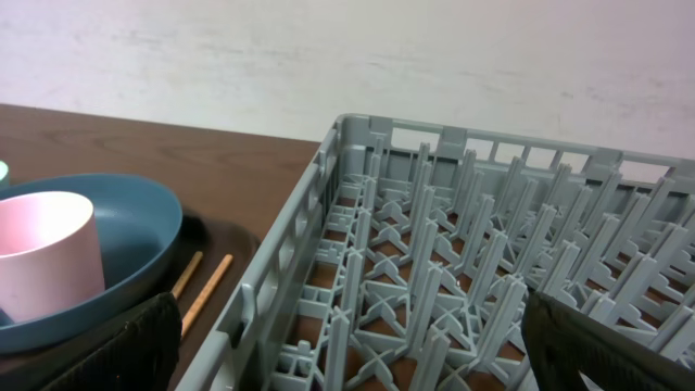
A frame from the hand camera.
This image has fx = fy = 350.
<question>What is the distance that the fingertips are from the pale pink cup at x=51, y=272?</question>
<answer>233 millimetres</answer>
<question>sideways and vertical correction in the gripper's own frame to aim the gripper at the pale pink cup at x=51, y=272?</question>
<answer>left by 192 millimetres, down by 70 millimetres</answer>
